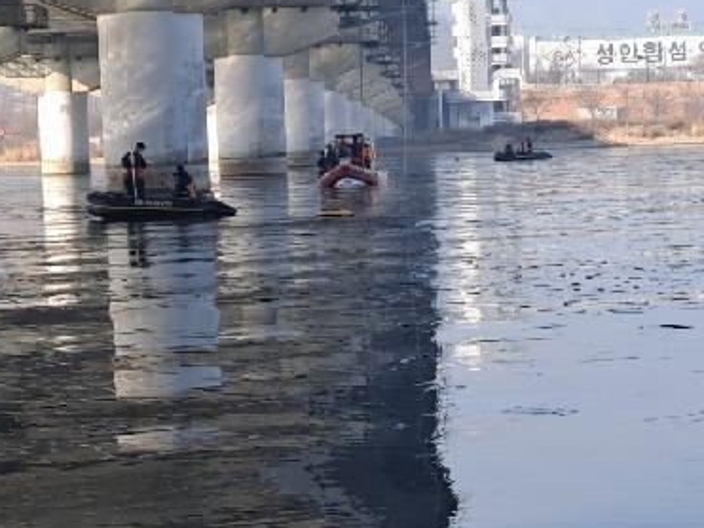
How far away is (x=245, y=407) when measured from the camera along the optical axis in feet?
55.2

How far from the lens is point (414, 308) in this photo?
26.2 metres

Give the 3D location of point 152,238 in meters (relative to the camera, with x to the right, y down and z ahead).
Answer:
(-3.64, -0.47, 46.38)

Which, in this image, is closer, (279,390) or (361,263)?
(279,390)

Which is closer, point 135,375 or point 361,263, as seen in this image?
point 135,375

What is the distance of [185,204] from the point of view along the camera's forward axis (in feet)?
176

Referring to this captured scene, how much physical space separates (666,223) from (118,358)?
25.9 meters

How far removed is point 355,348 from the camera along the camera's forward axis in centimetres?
2149

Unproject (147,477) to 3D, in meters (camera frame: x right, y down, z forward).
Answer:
(-1.09, 1.13, 13.41)

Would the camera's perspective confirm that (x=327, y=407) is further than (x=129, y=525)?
Yes

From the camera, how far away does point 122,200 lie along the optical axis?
5398cm

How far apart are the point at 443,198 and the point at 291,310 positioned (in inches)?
1587

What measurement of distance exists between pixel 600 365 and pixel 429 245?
21.2 metres

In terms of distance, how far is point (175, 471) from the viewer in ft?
44.7

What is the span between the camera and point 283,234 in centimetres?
4674

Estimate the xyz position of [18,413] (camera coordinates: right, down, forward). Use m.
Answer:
(-2.24, 1.00, 16.97)

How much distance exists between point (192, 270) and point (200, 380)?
15.7 metres

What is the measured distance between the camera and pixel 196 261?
37236 mm

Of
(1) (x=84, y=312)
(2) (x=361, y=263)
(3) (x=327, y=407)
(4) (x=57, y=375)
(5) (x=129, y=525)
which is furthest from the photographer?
(2) (x=361, y=263)

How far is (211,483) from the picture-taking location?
1309 centimetres

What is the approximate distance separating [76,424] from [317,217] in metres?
39.0

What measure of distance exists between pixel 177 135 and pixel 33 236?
18.2 metres

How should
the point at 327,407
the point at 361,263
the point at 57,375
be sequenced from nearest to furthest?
the point at 327,407 → the point at 57,375 → the point at 361,263
